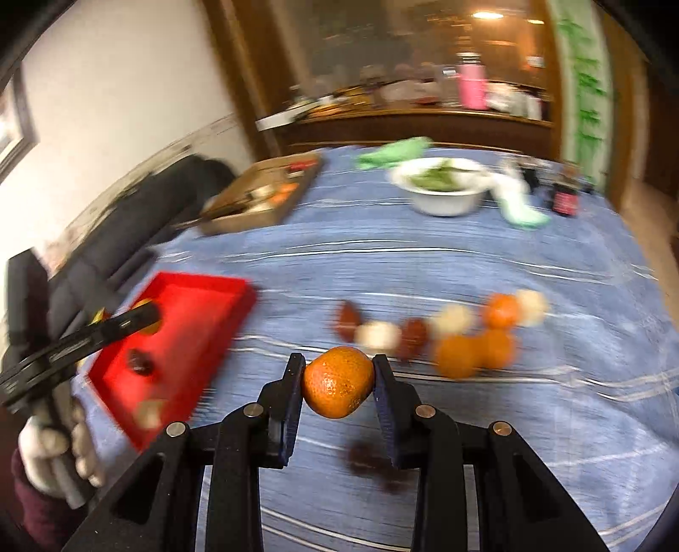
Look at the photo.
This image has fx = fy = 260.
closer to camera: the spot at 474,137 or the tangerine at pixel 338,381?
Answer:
tangerine at pixel 338,381
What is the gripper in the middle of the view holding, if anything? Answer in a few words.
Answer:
An orange citrus fruit
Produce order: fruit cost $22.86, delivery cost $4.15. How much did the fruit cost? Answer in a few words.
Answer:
$22.86
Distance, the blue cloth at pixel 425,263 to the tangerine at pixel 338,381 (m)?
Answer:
0.221
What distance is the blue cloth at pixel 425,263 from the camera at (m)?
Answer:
0.283
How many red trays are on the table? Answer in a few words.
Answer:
One red tray
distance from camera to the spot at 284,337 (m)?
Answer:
0.260
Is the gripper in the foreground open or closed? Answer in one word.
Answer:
Closed
